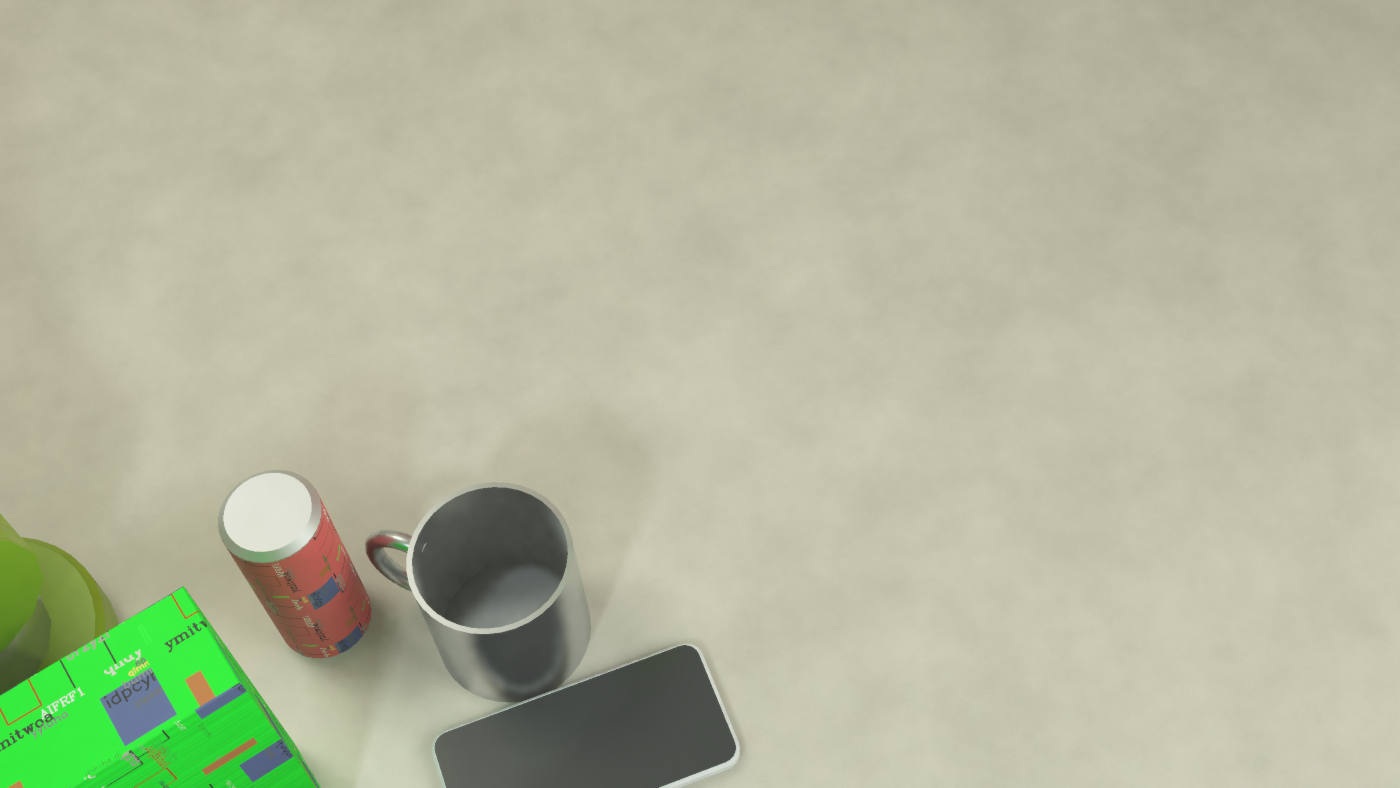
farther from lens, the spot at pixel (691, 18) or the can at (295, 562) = The spot at pixel (691, 18)
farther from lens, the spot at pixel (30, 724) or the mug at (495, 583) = The mug at (495, 583)
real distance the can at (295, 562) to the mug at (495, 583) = 14.9 cm
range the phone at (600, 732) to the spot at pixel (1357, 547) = 44.4 cm
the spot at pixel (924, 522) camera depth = 101.3 cm
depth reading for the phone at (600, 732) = 94.6 cm
